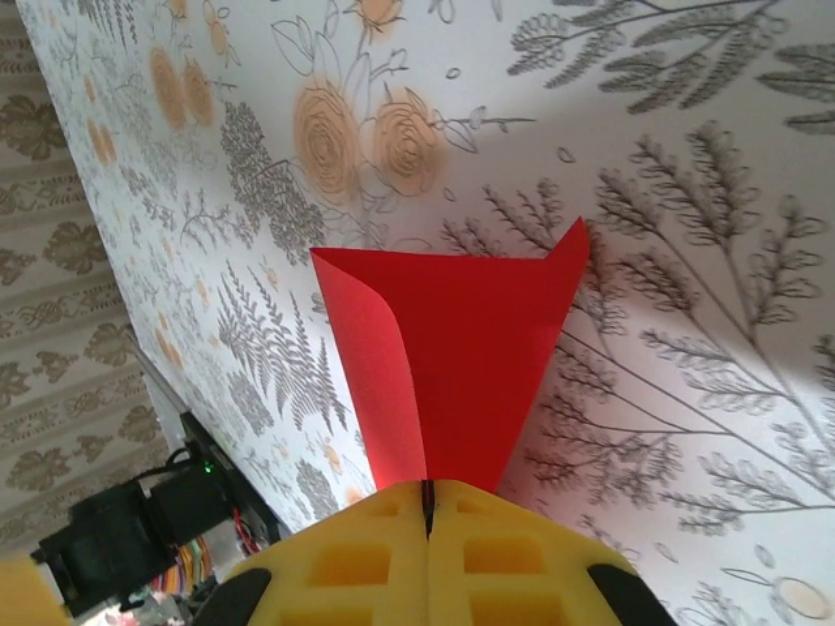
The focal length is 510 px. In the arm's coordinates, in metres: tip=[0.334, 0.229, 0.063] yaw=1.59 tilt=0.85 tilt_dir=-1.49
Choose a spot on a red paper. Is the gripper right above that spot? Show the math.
Red paper: pixel (448, 338)
Where the gripper would land: (588, 387)
Gap right in the picture ≈ -0.013 m
Gap up in the picture ≈ 0.023 m
Picture right, in the arm's axes = (cos(yaw), sin(yaw)) = (cos(1.59), sin(1.59)) = (-0.019, 1.000)
Picture up, in the arm's axes = (-sin(yaw), cos(yaw)) = (-1.000, -0.019)
Move = gap right × picture right + gap up × picture up = -0.013 × (-0.019, 1.000) + 0.023 × (-1.000, -0.019) = (-0.023, -0.013) m
Goal = tip + move = (0.334, 0.229) + (-0.023, -0.013) = (0.311, 0.216) m
Length of the move = √((-0.023)² + (-0.013)²) = 0.026 m
Lined up (within 0.02 m)? 0.026 ≥ 0.02, so no
